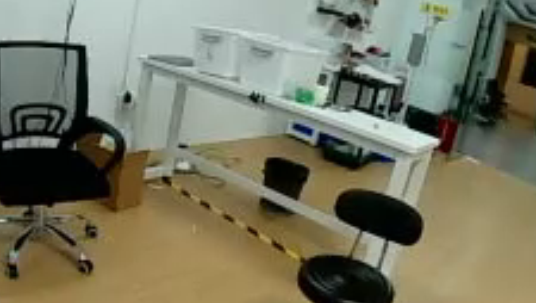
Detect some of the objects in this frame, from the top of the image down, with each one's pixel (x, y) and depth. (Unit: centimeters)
- white storage box: [217, 48], 240.0 cm
- white storage box: [270, 65], 223.2 cm
- white table: [410, 151], 189.3 cm
- black trash can: [284, 175], 281.3 cm

